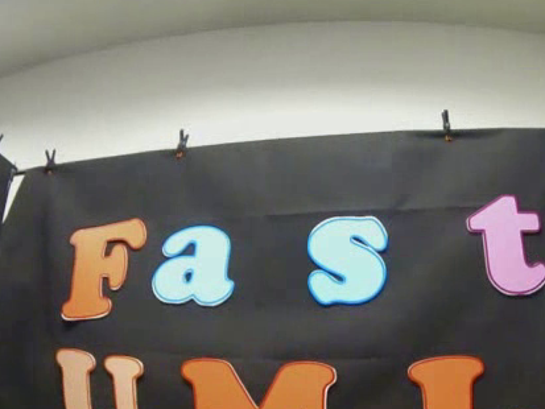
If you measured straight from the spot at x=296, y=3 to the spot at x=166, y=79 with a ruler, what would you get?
0.97 metres
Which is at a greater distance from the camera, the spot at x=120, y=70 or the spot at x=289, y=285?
the spot at x=120, y=70
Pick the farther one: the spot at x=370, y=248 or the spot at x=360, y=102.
the spot at x=360, y=102
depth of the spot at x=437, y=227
0.97 metres
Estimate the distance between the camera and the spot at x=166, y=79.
2.49 metres
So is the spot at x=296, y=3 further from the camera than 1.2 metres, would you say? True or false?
true
